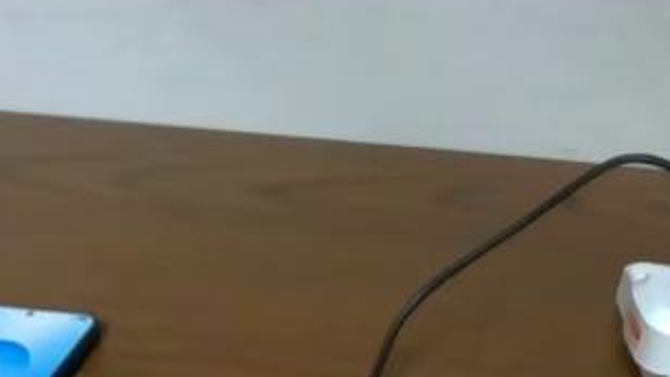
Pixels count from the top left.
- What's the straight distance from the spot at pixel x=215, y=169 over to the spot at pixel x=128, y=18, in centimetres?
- 14.2 cm
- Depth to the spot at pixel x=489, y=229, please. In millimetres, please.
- 499 mm
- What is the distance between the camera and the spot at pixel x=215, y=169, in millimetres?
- 593 mm
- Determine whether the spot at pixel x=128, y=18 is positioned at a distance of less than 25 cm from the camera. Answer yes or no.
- no
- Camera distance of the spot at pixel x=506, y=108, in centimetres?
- 59.6 cm
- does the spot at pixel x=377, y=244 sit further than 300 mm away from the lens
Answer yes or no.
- yes
